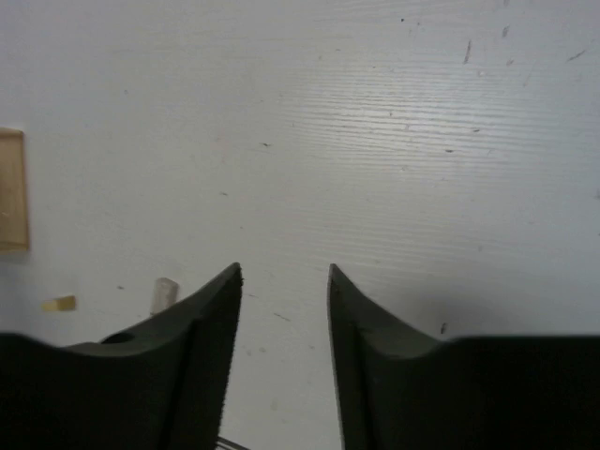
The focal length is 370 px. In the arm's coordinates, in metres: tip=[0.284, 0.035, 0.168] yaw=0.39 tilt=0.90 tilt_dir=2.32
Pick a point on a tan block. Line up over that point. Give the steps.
Tan block: at (58, 303)
Going straight down, the gripper lands at: (372, 240)
Gap right in the image ≈ -0.370 m
Gap up in the image ≈ -0.089 m
Image right, in the arm's axes = (cos(yaw), sin(yaw)) = (cos(0.39), sin(0.39)) = (0.925, 0.380)
Image up, in the arm's axes = (-sin(yaw), cos(yaw)) = (-0.380, 0.925)
Move = gap right × image right + gap up × image up = -0.370 × (0.925, 0.380) + (-0.089) × (-0.380, 0.925) = (-0.308, -0.223) m
Goal = tip + move = (0.284, 0.035) + (-0.308, -0.223) = (-0.024, -0.188) m
Distance to move = √((-0.308)² + (-0.223)²) = 0.380 m
Lined up already (within 0.02 m)? 0.380 ≥ 0.02, so no
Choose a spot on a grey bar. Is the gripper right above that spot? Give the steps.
Grey bar: at (164, 293)
Going straight down, the gripper lands at: (372, 240)
Gap right in the image ≈ -0.211 m
Gap up in the image ≈ -0.063 m
Image right, in the arm's axes = (cos(yaw), sin(yaw)) = (cos(0.39), sin(0.39)) = (0.925, 0.380)
Image up, in the arm's axes = (-sin(yaw), cos(yaw)) = (-0.380, 0.925)
Move = gap right × image right + gap up × image up = -0.211 × (0.925, 0.380) + (-0.063) × (-0.380, 0.925) = (-0.171, -0.138) m
Goal = tip + move = (0.284, 0.035) + (-0.171, -0.138) = (0.113, -0.103) m
Distance to move = √((-0.171)² + (-0.138)²) = 0.220 m
Lined up (within 0.02 m)? 0.220 ≥ 0.02, so no
